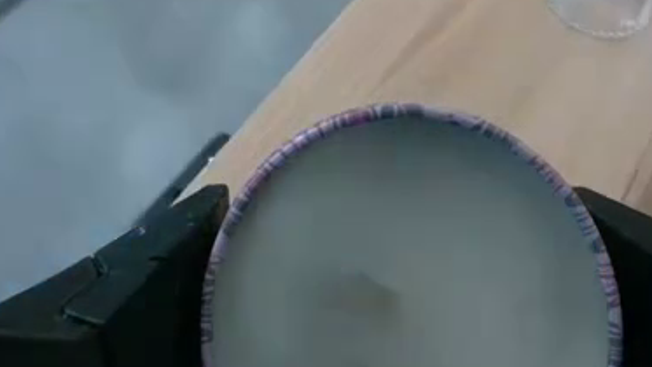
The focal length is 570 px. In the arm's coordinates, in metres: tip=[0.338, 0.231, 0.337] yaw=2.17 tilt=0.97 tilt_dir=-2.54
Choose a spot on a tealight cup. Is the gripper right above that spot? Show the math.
Tealight cup: at (404, 278)
Spot straight below the gripper: (396, 224)
Error right in the picture ~ -0.001 m
Error up in the picture ~ -0.017 m
Picture right, in the arm's axes = (cos(yaw), sin(yaw)) = (cos(2.17), sin(2.17)) = (-0.564, 0.826)
Picture up, in the arm's axes = (-sin(yaw), cos(yaw)) = (-0.826, -0.564)
Move = error right * picture right + error up * picture up = -0.001 * (-0.564, 0.826) + (-0.017) * (-0.826, -0.564) = (0.015, 0.009) m
New position = tip + move = (0.338, 0.231) + (0.015, 0.009) = (0.353, 0.240) m
Distance to move = sqrt(0.015**2 + 0.009**2) = 0.017 m
Lined up (within 0.02 m)? 0.017 < 0.02, so yes
